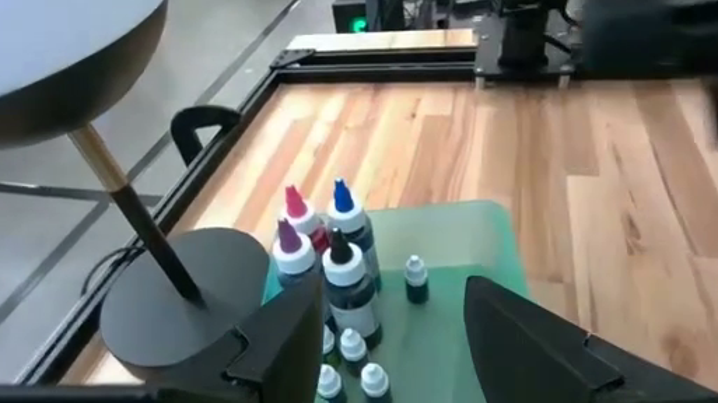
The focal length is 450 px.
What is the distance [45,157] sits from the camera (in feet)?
8.579

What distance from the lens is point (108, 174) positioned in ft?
0.993

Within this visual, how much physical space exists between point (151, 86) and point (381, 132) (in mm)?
3083

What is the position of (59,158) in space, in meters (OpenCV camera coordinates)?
(-1.714, -0.244, 2.596)

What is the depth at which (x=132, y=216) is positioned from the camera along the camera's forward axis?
0.327 metres

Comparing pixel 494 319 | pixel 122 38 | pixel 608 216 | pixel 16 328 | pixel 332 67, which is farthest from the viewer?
pixel 16 328

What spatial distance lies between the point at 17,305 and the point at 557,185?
6.674 feet

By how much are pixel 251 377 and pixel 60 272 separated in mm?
2174

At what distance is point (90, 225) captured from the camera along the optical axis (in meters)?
2.060

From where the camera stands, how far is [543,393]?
7.0 centimetres

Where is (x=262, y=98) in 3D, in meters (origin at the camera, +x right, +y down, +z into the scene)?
(-0.146, -0.156, 0.695)

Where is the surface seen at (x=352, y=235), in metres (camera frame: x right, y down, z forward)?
(-0.005, 0.025, 0.335)

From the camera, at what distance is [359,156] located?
1.834 feet

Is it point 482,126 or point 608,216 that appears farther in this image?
point 482,126

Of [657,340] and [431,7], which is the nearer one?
[657,340]

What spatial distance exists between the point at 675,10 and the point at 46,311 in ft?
6.720

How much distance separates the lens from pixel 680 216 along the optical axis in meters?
0.407

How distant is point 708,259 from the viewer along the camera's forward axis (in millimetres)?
368

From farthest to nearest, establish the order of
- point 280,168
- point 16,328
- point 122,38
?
point 16,328, point 280,168, point 122,38

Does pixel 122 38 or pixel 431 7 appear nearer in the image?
pixel 122 38

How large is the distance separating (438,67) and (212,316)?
47.7 cm

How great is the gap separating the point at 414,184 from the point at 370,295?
0.210 m

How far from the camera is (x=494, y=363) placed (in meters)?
0.087
